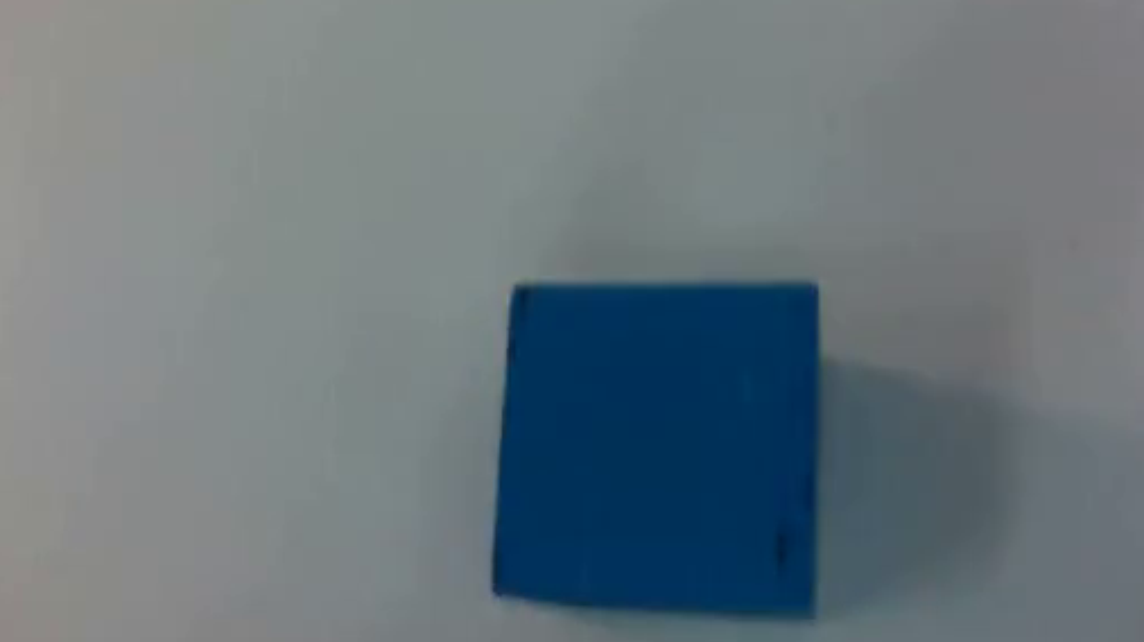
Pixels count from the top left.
the blue cube real width (cm): 5.1
